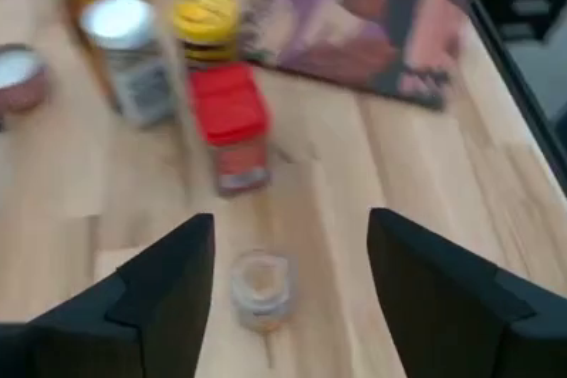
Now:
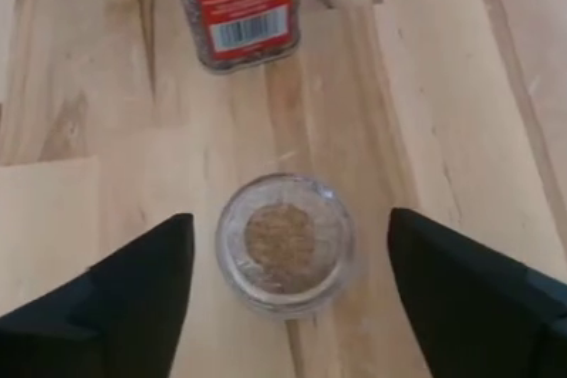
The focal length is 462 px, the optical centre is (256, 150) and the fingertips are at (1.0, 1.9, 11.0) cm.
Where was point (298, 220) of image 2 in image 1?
[269, 269]
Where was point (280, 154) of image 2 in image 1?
[259, 243]
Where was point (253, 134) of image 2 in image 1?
[245, 233]
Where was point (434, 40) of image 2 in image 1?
[345, 182]
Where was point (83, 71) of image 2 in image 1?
[147, 198]
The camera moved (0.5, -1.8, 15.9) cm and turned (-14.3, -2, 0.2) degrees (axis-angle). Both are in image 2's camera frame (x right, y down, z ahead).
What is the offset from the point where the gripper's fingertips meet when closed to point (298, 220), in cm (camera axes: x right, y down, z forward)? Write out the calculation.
Same point in image 1: (269, 269)
Lens distortion: small
With the camera's turn undone = (269, 269) rotated by (14.3, 2, -0.2) degrees = (285, 151)
Shift in y = 151 - 220 = -69 px
Pixels from centre = 151 - 150 = 1 px
Depth = (focal length * move down - pixels from centre * move ahead) / shift = (462 * (-1.8) - 1 * 15.9) / (-69) = (-831.6 - 15.9) / (-69) = -847.5 / (-69) = 12.3 cm
Right of the camera = (x - centre x) * depth / focal length = (298 - 256) * 12.3 / 462 = 1.1 cm
Down from the camera = (y - centre y) * depth / focal length = (220 - 150) * 12.3 / 462 = 1.9 cm
Offset = (right, down, depth) - fingertips = (1.1, 1.9, 12.3) - (1.0, 1.9, 11.0) = (0.1, 0.0, 1.3) cm
If I closed now, would that point be between the fingertips? maybe
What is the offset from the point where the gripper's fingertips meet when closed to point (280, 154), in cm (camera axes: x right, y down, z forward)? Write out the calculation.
Same point in image 1: (259, 243)
Lens distortion: small, but the shift is too small to rely on once the turn is undone
Estimated depth ≈ 19.0 cm
Right of the camera = (x - centre x) * depth / focal length = (280 - 256) * 19.0 / 462 = 1.0 cm
Down from the camera = (y - centre y) * depth / focal length = (154 - 150) * 19.0 / 462 = 0.2 cm
Offset = (right, down, depth) - fingertips = (1.0, 0.2, 19.0) - (1.0, 1.9, 11.0) = (0.0, -1.7, 8.0) cm
If I closed now, would that point be between the fingertips? no
